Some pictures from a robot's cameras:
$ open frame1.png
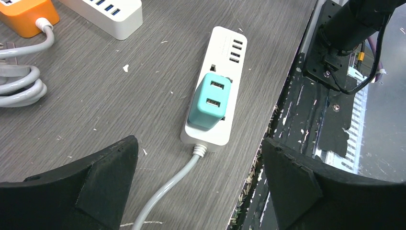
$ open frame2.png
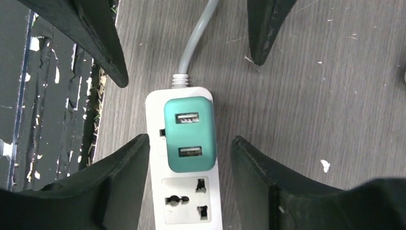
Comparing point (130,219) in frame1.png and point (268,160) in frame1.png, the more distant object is point (130,219) in frame1.png.
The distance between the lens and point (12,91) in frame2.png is 21.0 cm.
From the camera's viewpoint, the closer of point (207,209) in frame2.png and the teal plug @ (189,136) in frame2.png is the teal plug @ (189,136) in frame2.png.
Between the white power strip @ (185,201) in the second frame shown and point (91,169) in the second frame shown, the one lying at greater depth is the white power strip @ (185,201) in the second frame shown.
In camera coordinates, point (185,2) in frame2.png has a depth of 20.7 cm.
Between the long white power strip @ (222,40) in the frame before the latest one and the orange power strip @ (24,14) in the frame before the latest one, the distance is 21.7 cm.
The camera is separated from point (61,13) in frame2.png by 10.3 cm.
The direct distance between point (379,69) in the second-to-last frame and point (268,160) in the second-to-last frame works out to 37.2 cm.
